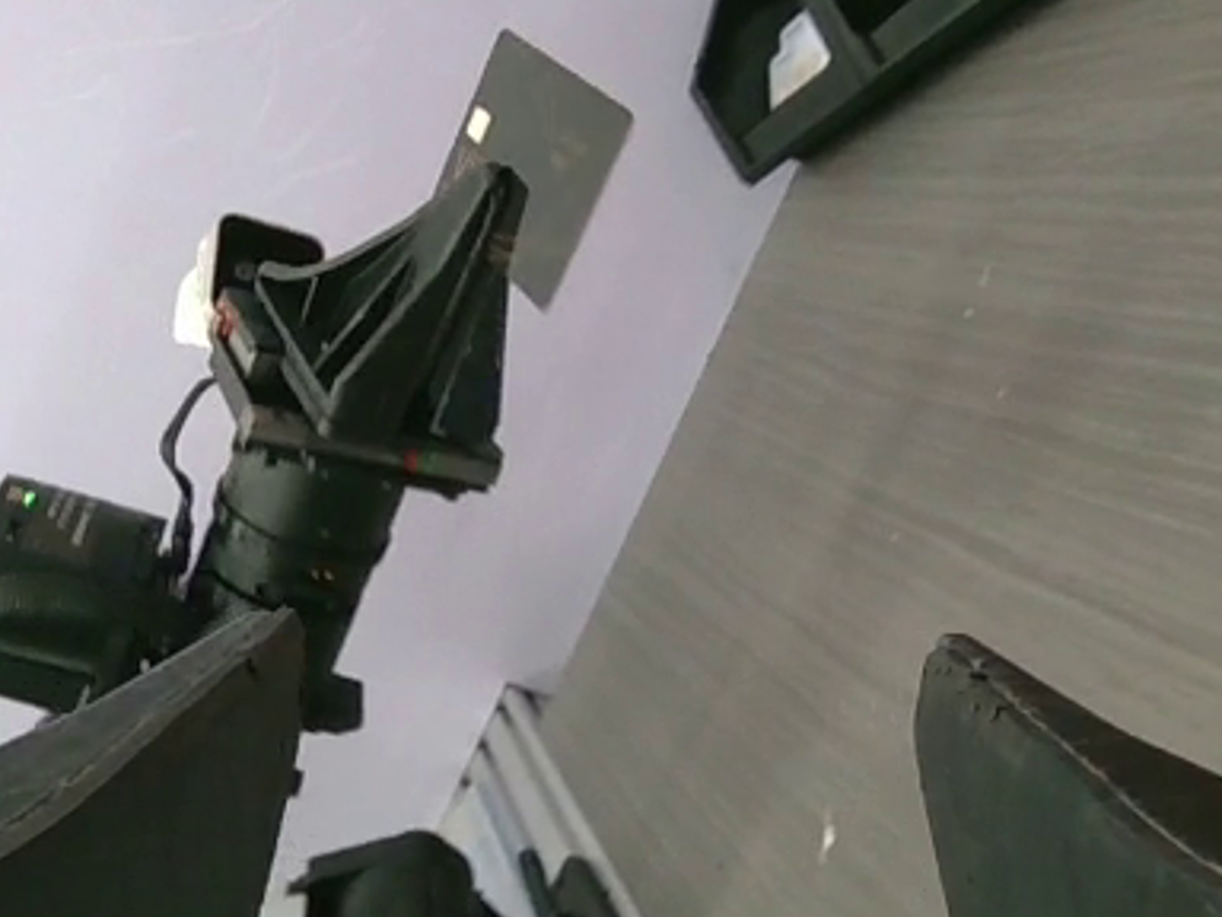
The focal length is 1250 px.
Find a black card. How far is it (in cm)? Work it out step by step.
Pixel: (539, 122)
Edge pixels: (459, 139), (596, 200)
Size in pixels = √((596 − 459)² + (200 − 139)²) = 150 px
True size ≈ 4.4 cm
Distance from the camera = focal length × true size ÷ size in pixels = 1250 × 4.4 ÷ 150 = 36.7 cm
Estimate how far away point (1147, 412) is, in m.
0.415
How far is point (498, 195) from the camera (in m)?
0.340
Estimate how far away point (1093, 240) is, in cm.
47.2
